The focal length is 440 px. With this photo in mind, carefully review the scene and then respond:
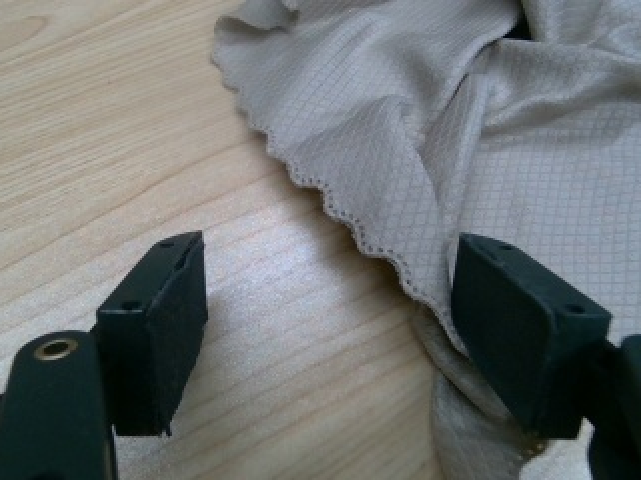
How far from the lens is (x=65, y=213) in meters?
0.117

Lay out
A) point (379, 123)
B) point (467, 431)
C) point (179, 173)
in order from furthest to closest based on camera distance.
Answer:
point (179, 173)
point (379, 123)
point (467, 431)

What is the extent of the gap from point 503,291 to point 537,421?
2.1 centimetres

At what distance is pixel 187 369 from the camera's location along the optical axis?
0.082 metres

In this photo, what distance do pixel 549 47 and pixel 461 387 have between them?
0.376 feet

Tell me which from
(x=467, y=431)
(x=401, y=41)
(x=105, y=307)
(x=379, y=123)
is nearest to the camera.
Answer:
(x=105, y=307)

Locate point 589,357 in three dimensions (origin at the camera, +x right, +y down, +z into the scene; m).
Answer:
(0.039, 0.017, 0.067)

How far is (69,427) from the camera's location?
4.8 centimetres

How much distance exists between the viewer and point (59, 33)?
15.6 centimetres

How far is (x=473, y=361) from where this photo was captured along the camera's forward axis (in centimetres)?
8.6

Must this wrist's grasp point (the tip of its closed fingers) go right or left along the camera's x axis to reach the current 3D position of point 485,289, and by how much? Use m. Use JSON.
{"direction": "right", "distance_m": 0.030}

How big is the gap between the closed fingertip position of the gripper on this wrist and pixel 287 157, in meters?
0.034

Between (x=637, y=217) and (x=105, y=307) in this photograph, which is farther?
(x=637, y=217)

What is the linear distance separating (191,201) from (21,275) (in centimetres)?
4.8

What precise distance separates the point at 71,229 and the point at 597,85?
0.160 m

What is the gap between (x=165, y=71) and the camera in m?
0.149

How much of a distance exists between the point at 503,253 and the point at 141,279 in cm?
6.6

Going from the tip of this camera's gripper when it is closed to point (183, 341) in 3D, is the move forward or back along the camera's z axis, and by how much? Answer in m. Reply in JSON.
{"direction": "back", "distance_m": 0.037}

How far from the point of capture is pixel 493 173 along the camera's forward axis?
0.402ft

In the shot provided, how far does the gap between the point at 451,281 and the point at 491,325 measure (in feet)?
0.072

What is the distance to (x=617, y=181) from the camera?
12.3 centimetres

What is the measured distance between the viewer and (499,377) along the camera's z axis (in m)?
0.078

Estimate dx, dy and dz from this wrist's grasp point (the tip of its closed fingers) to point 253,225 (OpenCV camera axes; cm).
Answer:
(-1.9, -1.2, 0.6)

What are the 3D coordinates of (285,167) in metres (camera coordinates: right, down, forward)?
(-0.011, -0.022, 0.131)

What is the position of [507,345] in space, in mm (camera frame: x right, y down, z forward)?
(32, 18, 76)

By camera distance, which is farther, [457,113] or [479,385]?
[457,113]

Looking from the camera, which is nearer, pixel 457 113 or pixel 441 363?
pixel 441 363
